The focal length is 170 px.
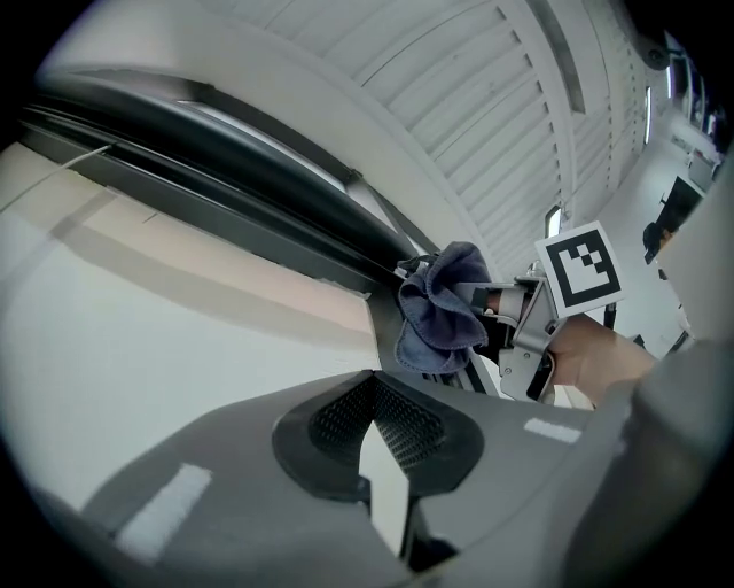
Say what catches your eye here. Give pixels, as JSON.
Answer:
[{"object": "cloth", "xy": [442, 310]}]

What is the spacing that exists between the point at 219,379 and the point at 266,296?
0.304 ft

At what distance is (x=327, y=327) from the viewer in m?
0.200

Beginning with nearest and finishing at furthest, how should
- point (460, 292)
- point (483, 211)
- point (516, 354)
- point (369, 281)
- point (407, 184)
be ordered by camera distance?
point (516, 354)
point (460, 292)
point (369, 281)
point (407, 184)
point (483, 211)

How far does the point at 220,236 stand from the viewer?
0.506 ft

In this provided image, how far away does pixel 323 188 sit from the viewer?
15.8cm

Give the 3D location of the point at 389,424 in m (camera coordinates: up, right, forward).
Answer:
(-0.077, 0.012, 0.086)

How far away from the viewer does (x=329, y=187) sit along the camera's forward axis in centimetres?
16.4

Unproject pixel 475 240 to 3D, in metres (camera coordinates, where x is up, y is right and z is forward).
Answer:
(0.525, 1.106, 1.598)

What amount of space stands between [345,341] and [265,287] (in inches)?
4.40

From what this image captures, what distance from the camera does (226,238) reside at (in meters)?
0.158

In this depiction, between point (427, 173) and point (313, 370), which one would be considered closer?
point (313, 370)

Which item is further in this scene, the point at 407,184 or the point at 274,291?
the point at 407,184

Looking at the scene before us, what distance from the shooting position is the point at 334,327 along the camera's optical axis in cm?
20.6

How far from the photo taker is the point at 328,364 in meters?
0.169

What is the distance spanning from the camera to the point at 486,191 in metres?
1.323

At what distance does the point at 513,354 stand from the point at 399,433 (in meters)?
0.120

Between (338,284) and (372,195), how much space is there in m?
0.423
